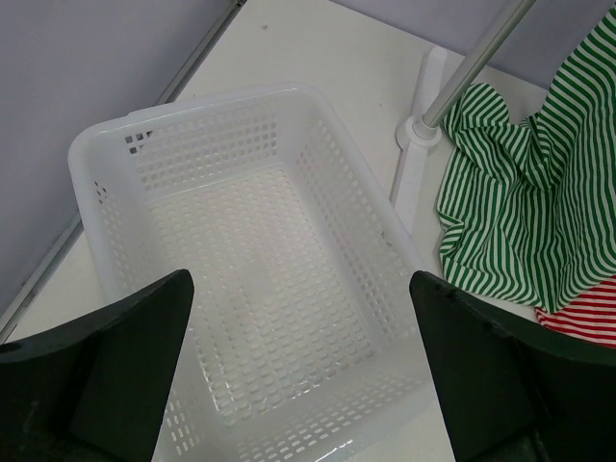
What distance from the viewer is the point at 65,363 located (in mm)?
72

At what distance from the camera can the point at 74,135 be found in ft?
1.352

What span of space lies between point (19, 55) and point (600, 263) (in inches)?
23.09

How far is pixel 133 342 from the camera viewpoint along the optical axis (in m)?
0.100

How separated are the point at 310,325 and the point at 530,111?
527 millimetres

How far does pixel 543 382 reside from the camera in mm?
70

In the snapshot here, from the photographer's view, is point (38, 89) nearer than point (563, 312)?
Yes

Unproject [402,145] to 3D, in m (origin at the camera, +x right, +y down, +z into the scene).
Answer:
(0.132, -0.125, 0.529)

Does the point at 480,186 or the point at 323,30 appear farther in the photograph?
the point at 323,30

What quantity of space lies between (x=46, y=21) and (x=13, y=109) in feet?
0.266

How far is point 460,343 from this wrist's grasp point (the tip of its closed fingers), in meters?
0.063

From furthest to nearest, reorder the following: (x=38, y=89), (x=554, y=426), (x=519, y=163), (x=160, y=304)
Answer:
(x=519, y=163), (x=38, y=89), (x=160, y=304), (x=554, y=426)

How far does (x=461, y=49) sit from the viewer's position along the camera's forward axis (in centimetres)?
64.8

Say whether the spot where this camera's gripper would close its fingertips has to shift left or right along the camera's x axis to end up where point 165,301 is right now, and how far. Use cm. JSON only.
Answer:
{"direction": "left", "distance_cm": 4.5}

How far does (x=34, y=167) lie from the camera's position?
37.3 cm

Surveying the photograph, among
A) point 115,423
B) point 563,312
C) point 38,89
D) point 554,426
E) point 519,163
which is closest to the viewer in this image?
point 554,426

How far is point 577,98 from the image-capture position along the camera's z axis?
0.444 m

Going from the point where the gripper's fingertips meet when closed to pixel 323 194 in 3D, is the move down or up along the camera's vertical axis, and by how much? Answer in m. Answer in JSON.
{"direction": "up", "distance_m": 0.065}

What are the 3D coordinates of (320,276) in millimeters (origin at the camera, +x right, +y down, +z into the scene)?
(13, 49, 436)

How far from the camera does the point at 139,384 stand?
0.104m

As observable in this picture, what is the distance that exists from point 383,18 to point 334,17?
0.089m

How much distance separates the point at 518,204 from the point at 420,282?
42.8 cm

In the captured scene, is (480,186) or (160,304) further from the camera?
(480,186)

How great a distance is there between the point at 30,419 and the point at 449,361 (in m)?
0.105

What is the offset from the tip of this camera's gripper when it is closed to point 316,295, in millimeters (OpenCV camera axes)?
(9, 49, 276)

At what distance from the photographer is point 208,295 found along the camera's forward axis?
405 mm

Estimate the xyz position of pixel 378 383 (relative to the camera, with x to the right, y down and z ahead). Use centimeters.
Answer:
(6.4, 13.7, 34.4)
